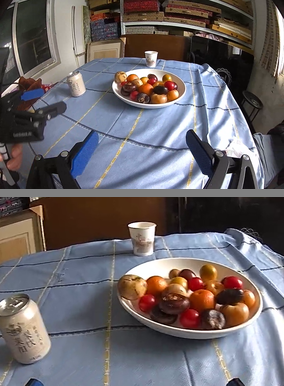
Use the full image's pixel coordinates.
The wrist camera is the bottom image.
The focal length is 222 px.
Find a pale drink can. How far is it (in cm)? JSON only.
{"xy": [22, 329], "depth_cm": 26.6}
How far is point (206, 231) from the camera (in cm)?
128.3
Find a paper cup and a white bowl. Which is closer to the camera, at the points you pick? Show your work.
Paper cup: at (141, 238), depth ~ 56.3 cm
White bowl: at (185, 263), depth ~ 47.9 cm
Compare the depths: 47.9 < 56.3
Closer: white bowl
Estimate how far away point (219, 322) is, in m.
0.305
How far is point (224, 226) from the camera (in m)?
1.265
